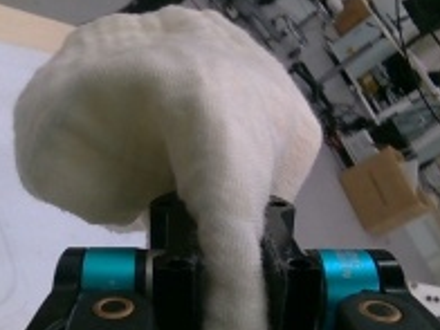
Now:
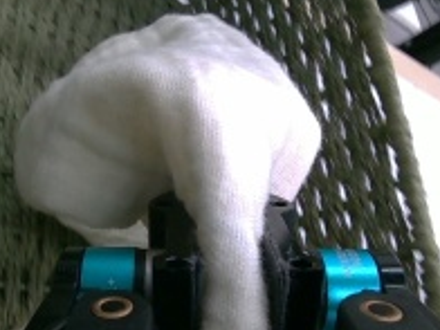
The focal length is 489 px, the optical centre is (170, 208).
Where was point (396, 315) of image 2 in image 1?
on the gripper
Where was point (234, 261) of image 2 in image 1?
moved
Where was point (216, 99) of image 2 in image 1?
moved
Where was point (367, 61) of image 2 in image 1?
out of view
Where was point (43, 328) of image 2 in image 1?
on the gripper
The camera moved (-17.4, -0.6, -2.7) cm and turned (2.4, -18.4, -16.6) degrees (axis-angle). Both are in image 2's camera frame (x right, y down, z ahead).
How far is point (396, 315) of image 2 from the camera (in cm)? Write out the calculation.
Match in image 1: it moves with the camera, so can't triangulate
Estimated depth ≈ 7.0 cm
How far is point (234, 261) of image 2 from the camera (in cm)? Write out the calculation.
Match in image 1: it moved, so can't triangulate
Estimated depth ≈ 8.6 cm
